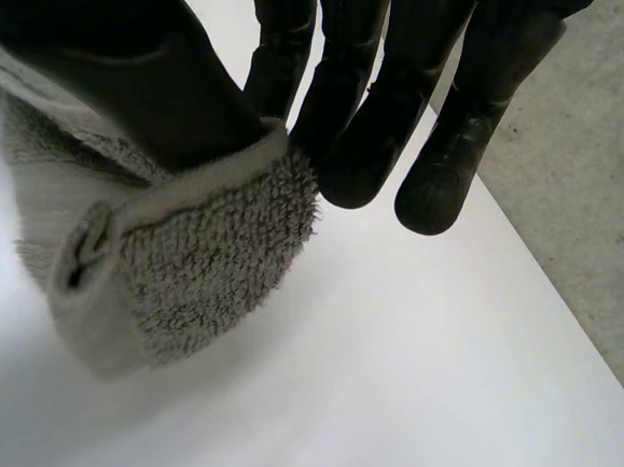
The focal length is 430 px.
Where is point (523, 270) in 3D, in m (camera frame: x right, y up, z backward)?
(0.288, -0.051, -0.589)

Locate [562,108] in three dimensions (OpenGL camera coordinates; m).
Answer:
(0.331, 0.166, -0.572)

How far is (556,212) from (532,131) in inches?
4.65

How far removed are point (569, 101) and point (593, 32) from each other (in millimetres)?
82

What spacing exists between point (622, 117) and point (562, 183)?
0.336ft

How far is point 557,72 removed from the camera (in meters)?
0.565

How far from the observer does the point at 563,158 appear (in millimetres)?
586

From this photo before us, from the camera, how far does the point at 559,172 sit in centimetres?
59.2

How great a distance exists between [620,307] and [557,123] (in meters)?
0.264

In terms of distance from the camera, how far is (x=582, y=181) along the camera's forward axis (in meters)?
0.578

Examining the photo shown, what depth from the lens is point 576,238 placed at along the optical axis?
1.970ft

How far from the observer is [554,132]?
0.584 metres

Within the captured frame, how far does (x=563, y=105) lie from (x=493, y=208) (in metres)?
0.159

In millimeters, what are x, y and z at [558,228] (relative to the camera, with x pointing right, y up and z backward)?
(348, 7, -611)

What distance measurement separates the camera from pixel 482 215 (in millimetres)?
598

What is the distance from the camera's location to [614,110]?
1.767 ft

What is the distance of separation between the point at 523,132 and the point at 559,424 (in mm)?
378

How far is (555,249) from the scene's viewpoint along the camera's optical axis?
2.031ft
